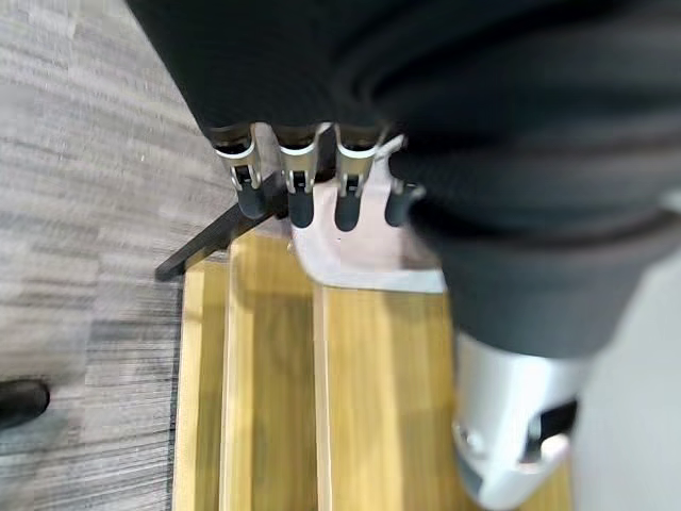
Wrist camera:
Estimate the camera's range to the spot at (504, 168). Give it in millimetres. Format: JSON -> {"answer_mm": 54}
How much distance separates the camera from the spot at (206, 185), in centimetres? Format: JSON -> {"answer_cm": 66.3}
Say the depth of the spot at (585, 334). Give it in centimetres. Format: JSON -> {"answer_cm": 6.8}
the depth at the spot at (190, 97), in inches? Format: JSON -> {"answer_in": 3.2}
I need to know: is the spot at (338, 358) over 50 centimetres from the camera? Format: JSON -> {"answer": false}
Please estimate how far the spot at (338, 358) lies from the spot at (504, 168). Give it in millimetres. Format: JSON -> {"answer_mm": 217}
